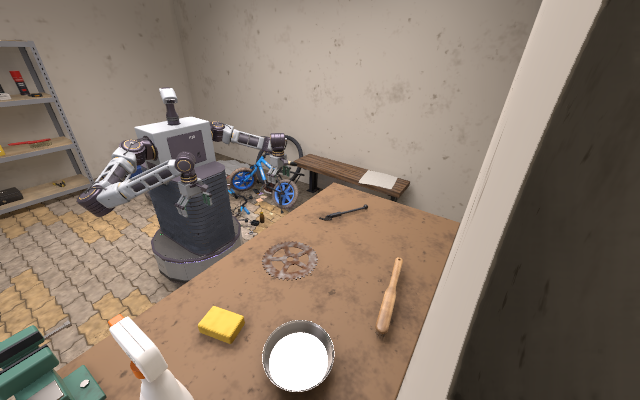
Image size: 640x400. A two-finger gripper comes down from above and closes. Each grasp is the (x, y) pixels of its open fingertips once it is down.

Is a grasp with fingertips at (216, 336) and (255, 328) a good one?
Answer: No

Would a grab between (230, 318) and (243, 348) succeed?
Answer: No

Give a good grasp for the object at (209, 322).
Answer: [[222, 349], [248, 317]]

